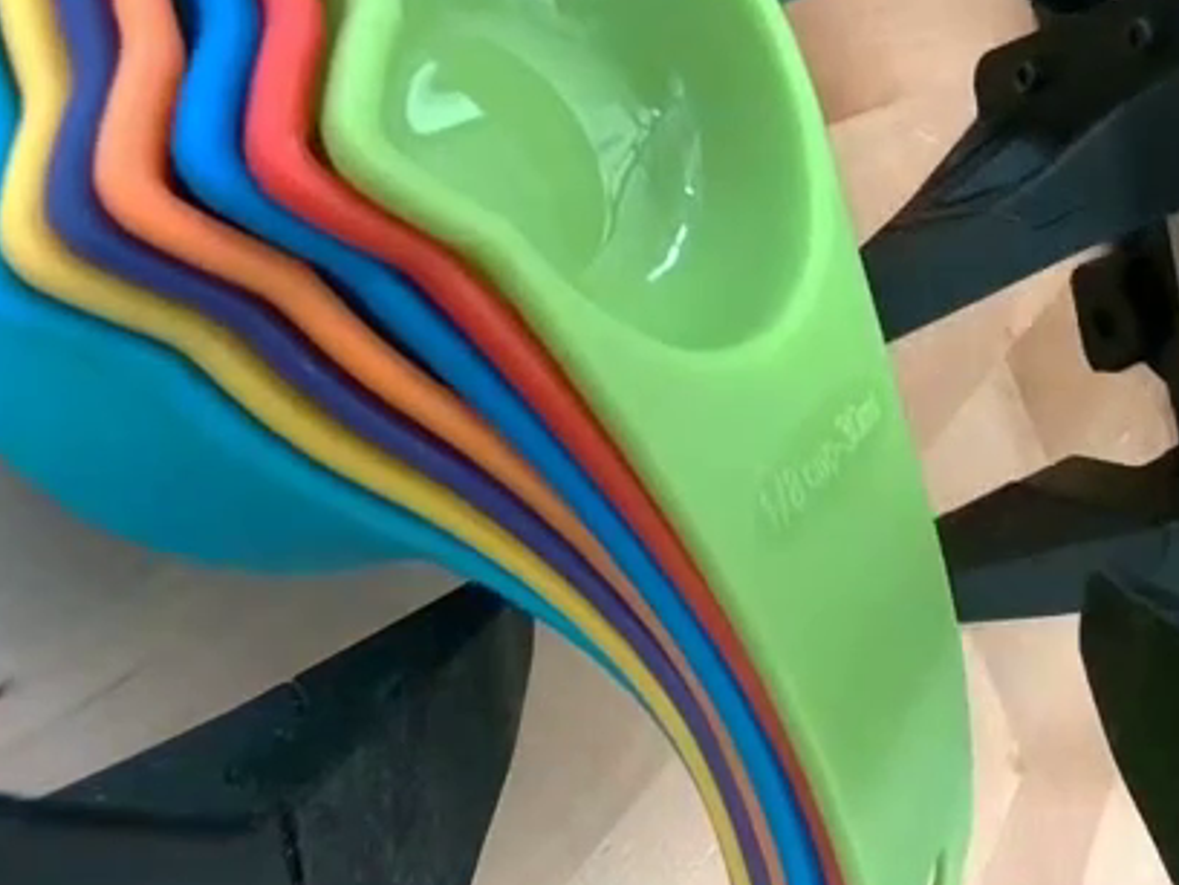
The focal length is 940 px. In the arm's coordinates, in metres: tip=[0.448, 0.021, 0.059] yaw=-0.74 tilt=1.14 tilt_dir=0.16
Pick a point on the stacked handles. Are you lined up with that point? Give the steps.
Stacked handles: at (851, 634)
Going straight down, the gripper lands at: (485, 663)
Error right in the image ≈ -0.008 m (as if seen from straight overhead; perspective puts the point's pixel right of the landing spot)
Error up in the image ≈ -0.007 m (as if seen from straight overhead; perspective puts the point's pixel above the landing spot)
Image right, in the arm's axes = (cos(yaw), sin(yaw)) = (cos(-0.74), sin(-0.74)) = (0.738, -0.674)
Image up, in the arm's axes = (-sin(yaw), cos(yaw)) = (0.674, 0.738)
Move = error right × image right + error up × image up = -0.008 × (0.738, -0.674) + (-0.007) × (0.674, 0.738) = (-0.011, 0.000) m
Target = tip + move = (0.448, 0.021) + (-0.011, 0.000) = (0.437, 0.021) m
Length of the move = √((-0.011)² + 0.000²) = 0.011 m
Lined up (within 0.02 m)? 0.011 < 0.02, so yes
